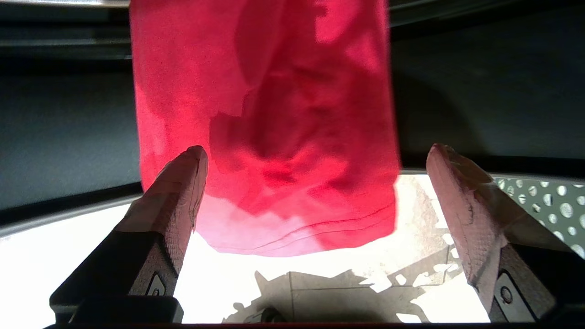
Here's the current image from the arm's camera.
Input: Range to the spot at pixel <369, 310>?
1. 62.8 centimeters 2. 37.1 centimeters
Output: 1
